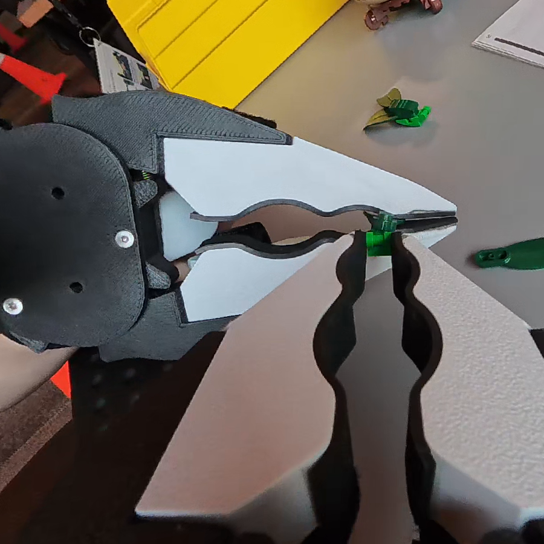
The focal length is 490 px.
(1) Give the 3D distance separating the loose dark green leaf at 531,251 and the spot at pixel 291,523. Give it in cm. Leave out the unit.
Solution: 17
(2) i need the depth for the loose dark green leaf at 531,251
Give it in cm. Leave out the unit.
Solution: 19
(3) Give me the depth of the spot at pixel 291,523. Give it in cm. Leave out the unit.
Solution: 7
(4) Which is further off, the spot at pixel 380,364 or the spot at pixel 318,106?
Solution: spot at pixel 318,106
